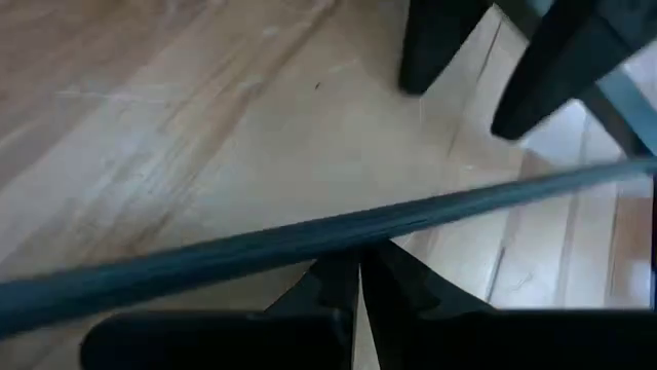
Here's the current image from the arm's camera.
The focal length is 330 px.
In the depth comparison of point (464, 23) and point (561, 279), the closer one is point (464, 23).
Between point (93, 56) and point (295, 67), the more distant from the lens is point (295, 67).
The depth at point (192, 130) is 3.4 inches.
Depth-wise, of point (464, 94) and point (585, 77), the nearer is point (585, 77).
